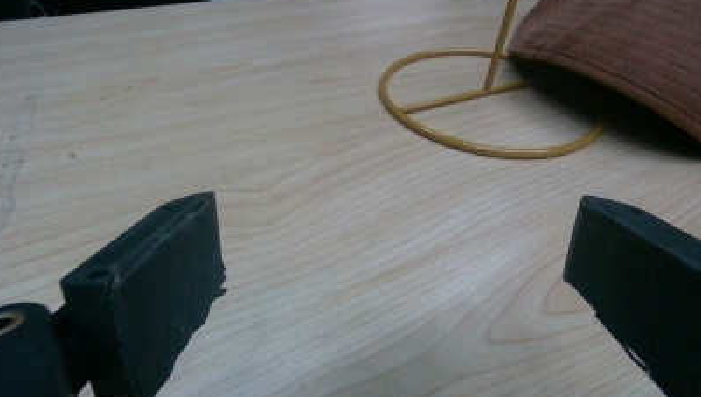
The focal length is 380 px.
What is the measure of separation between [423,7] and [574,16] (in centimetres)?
21.3

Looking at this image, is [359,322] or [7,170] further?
[7,170]

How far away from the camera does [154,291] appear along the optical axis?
68 mm

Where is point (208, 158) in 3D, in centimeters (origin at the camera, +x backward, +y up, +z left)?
(-21.9, 2.3, 8.1)

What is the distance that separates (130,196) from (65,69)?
194 millimetres

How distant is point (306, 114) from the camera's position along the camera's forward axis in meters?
0.26

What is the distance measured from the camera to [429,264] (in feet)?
0.53

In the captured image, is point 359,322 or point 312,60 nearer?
point 359,322

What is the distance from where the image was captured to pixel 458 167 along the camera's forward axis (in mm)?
213

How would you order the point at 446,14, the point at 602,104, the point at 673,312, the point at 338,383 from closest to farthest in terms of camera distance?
the point at 673,312 → the point at 338,383 → the point at 602,104 → the point at 446,14

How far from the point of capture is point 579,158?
0.22m

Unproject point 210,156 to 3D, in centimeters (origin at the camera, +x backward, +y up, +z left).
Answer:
(-22.0, 2.4, 8.1)

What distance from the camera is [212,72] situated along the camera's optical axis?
0.998ft

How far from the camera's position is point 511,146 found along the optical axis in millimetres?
228

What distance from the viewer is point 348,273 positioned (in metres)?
0.16

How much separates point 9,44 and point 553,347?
475mm

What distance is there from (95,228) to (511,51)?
0.987 feet
